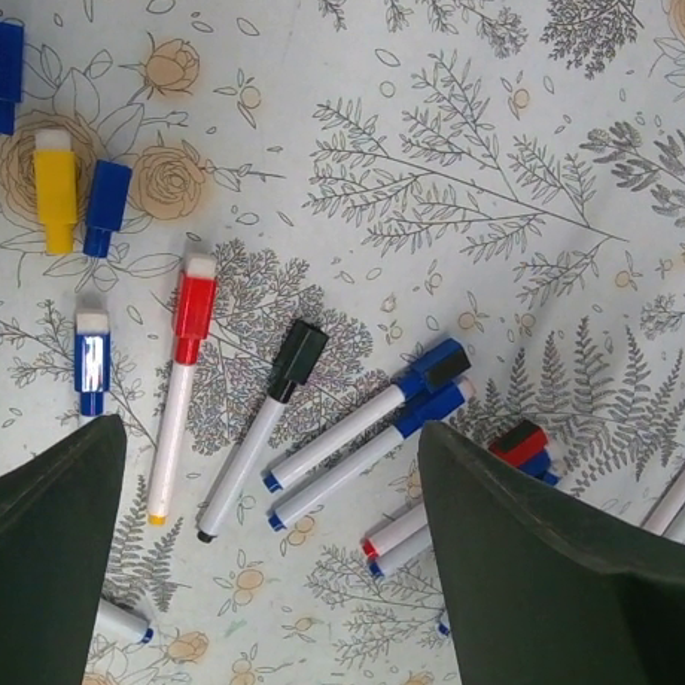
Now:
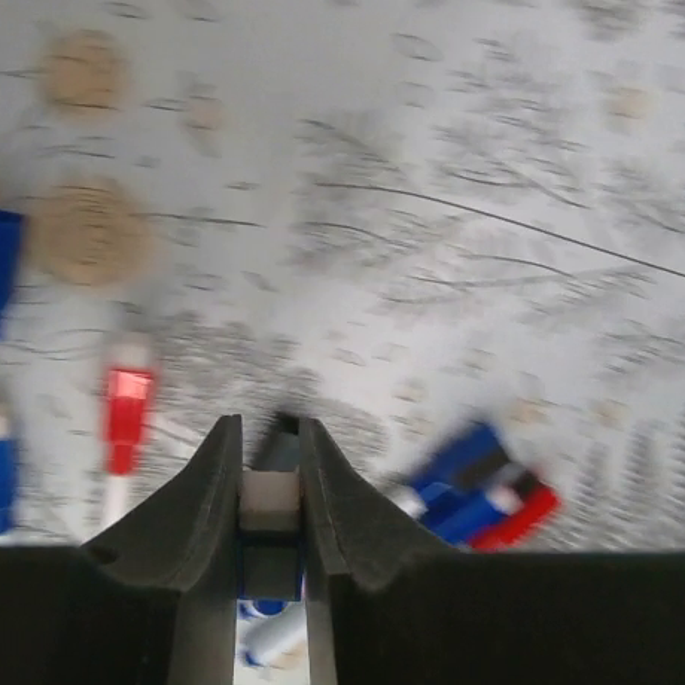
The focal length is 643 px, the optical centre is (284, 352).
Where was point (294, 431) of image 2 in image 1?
[307, 336]
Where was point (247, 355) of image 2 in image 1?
[275, 274]
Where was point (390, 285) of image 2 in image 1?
[374, 223]
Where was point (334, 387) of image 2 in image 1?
[335, 301]
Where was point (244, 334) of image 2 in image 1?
[274, 258]
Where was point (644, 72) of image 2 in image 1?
[531, 78]
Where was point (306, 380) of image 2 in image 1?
[315, 295]
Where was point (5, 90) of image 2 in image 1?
[118, 77]
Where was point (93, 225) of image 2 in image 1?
[172, 175]
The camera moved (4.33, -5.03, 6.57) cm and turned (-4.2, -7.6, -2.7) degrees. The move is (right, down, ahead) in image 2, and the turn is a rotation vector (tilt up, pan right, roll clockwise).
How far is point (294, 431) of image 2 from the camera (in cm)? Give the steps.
Same point in image 1: (307, 336)
Lens distortion: small
Without the rotation = (307, 336) rotated by (4.2, 7.6, 2.7) degrees = (395, 291)
Parallax in y = 291 - 431 = -140 px
Pixels from centre = 291 - 352 = -61 px
Depth = (focal length * move down - pixels from centre * move ahead) / parallax = (643 * (-5.03) - (-61) * 6.57) / (-140) = (-3234.29 - (-400.77)) / (-140) = -2833.52 / (-140) = 20.2 cm
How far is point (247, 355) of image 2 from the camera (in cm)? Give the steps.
Same point in image 1: (275, 274)
Lens distortion: small
Without the rotation = (275, 274) rotated by (4.2, 7.6, 2.7) degrees = (366, 227)
Parallax in y = 227 - 355 = -128 px
Pixels from centre = 227 - 352 = -125 px
Depth = (focal length * move down - pixels from centre * move ahead) / parallax = (643 * (-5.03) - (-125) * 6.57) / (-128) = (-3234.29 - (-821.25)) / (-128) = -2413.04 / (-128) = 18.9 cm
